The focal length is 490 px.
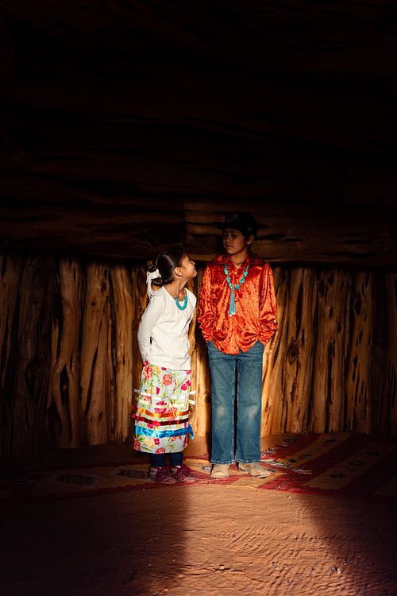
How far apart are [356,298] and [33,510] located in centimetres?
352

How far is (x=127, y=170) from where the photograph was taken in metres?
4.18

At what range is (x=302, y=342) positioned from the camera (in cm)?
496

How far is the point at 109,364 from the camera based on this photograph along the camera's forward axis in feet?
15.1

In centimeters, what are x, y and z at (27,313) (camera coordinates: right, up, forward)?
(-150, -14, 431)

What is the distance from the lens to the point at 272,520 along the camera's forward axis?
312cm

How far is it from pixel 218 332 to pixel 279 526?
5.05 feet

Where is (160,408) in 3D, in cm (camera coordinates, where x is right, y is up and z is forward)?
(-29, -86, 382)

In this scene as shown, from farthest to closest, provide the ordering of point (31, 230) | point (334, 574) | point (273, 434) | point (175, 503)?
point (273, 434), point (31, 230), point (175, 503), point (334, 574)

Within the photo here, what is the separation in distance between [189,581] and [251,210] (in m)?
3.03

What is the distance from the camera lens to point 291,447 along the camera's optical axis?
15.2ft

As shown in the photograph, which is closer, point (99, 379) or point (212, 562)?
point (212, 562)

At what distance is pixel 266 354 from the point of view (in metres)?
4.87

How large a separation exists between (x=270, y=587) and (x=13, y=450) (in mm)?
2698

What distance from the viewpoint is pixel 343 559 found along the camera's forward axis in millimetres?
2646

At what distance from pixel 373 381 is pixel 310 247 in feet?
5.27

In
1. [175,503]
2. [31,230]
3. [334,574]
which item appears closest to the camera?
[334,574]

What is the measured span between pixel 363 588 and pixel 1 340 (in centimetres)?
329

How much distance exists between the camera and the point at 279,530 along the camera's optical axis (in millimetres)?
2977

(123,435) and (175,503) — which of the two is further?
(123,435)

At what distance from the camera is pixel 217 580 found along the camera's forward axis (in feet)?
7.98

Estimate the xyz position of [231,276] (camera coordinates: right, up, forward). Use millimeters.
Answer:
(273, 174, 4059)

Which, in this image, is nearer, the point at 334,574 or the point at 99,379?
the point at 334,574
